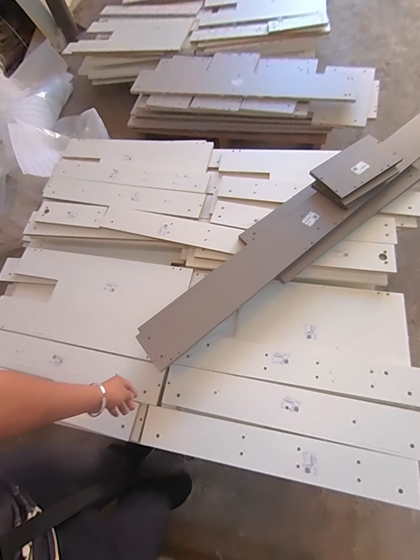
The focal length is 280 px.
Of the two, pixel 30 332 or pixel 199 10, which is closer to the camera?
pixel 30 332

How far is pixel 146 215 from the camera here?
122.8 centimetres

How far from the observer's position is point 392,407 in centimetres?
85.0

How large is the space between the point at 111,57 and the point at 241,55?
0.912 m

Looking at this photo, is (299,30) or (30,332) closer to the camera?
(30,332)

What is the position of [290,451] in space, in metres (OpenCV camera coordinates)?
(0.241, 0.514, 0.839)

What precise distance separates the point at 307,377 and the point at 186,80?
5.818 ft

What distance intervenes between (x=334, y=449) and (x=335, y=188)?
33.74 inches

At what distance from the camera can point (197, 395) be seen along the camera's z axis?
0.945 metres

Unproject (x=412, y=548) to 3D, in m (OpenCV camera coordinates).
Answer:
(0.668, 0.886, 0.925)

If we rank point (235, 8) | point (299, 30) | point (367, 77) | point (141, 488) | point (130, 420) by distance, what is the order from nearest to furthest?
point (130, 420) → point (141, 488) → point (367, 77) → point (299, 30) → point (235, 8)

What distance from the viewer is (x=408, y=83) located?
1.763 m

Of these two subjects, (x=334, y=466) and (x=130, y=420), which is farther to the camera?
(x=130, y=420)

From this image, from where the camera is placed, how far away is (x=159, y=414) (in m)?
0.935

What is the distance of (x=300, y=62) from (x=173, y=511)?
2207 mm

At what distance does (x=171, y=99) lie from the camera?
1.574m

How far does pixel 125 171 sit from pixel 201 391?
1.053 m

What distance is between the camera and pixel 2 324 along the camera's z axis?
1139mm

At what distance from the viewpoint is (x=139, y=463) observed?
1.060m

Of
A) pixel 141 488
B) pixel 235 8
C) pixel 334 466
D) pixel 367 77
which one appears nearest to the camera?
pixel 334 466

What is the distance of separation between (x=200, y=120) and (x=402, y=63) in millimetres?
1448

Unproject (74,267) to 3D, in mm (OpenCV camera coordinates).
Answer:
(-588, -55, 1215)

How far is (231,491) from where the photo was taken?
105.5 cm
